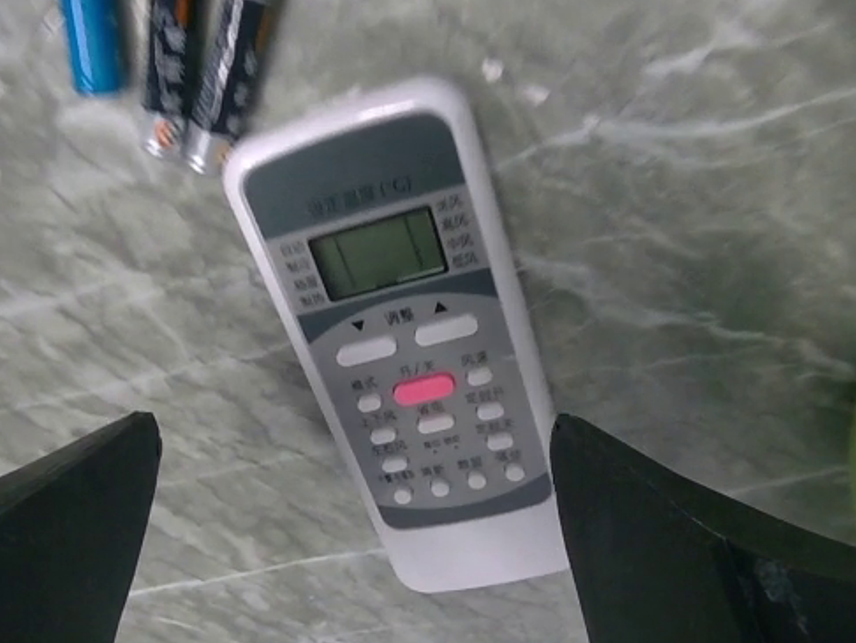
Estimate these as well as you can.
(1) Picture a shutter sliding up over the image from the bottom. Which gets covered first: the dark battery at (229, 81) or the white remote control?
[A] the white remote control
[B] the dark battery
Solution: A
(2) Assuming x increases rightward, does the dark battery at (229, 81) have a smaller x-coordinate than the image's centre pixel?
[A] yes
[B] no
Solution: A
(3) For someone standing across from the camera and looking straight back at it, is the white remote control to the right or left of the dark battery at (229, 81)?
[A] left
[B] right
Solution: A
